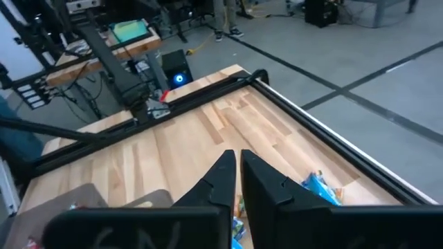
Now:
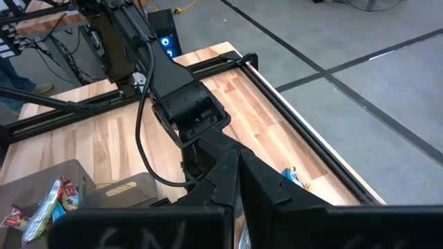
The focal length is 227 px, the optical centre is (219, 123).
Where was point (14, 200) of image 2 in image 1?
[30, 232]
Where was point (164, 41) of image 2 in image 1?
[178, 78]
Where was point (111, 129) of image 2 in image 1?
[126, 156]
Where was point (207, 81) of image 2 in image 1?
[219, 101]
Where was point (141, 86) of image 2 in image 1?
[154, 111]
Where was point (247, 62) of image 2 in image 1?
[257, 78]
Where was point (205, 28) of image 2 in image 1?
[216, 64]
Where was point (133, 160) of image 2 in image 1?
[147, 182]
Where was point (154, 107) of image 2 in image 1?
moved
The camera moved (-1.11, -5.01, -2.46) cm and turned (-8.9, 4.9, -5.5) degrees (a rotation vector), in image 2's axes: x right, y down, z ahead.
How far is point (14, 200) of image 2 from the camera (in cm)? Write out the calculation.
Match in image 1: (30, 232)
Lens distortion: small
Without the rotation = (30, 232) rotated by (8.9, -4.9, 5.5) degrees = (-2, 179)
Disparity in y = 179 - 200 = -21 px
Pixels from centre = 179 - 123 = 56 px
Depth = (focal length * move down - pixels from centre * move ahead) / disparity = (227 * (-5.01) - 56 * (-2.46)) / (-21) = (-1137.27 - (-137.76)) / (-21) = -999.51 / (-21) = 47.6 cm
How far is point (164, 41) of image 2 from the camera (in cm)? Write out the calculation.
Match in image 1: (178, 78)
Lens distortion: small
Without the rotation = (178, 78) rotated by (8.9, -4.9, 5.5) degrees = (162, 34)
Disparity in y = 34 - 41 = -7 px, too small to triangulate
Estimated depth ≈ 195.7 cm
